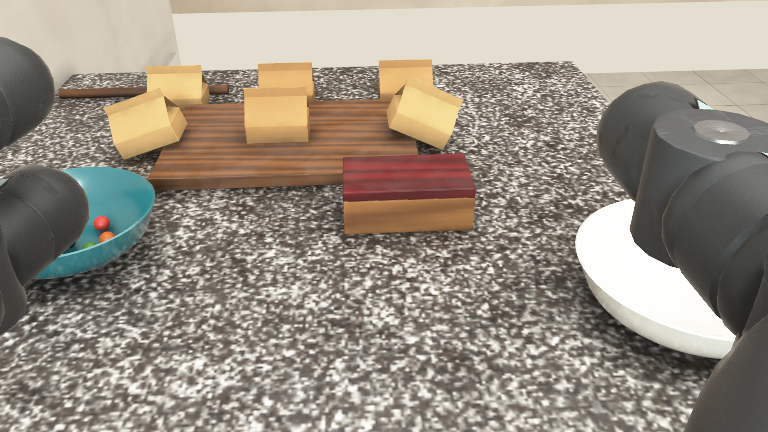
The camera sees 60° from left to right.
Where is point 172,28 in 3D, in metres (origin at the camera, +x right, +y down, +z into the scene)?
(-0.696, -0.617, 2.190)

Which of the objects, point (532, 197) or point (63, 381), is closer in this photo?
point (63, 381)

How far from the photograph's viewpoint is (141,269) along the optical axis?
0.814m

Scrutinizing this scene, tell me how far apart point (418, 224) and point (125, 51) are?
1200 mm

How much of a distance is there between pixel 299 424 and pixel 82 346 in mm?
261

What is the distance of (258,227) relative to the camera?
89.1cm

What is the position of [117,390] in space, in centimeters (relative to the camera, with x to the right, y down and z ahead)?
(-25.9, 16.9, 64.7)

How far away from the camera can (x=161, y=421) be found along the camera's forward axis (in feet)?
2.014

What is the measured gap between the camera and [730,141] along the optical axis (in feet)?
0.396

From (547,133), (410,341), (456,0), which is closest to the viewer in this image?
(410,341)

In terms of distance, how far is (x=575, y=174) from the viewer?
39.73 inches

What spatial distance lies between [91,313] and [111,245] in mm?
80

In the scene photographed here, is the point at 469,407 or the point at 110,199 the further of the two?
the point at 110,199

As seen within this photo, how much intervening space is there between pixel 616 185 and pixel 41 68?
93.7cm

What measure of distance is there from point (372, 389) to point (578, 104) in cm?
79.5

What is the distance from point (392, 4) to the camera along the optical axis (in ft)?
17.305

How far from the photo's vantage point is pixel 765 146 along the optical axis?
12.0cm

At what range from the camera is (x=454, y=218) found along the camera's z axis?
2.853ft

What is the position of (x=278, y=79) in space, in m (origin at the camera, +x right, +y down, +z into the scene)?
(-0.192, -0.248, 1.212)

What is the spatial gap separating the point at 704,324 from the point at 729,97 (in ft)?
11.311

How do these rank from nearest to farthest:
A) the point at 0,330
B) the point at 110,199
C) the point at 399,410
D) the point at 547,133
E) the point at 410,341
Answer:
1. the point at 0,330
2. the point at 399,410
3. the point at 410,341
4. the point at 110,199
5. the point at 547,133

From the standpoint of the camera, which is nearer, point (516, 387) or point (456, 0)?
point (516, 387)

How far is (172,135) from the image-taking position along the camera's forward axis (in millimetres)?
1041
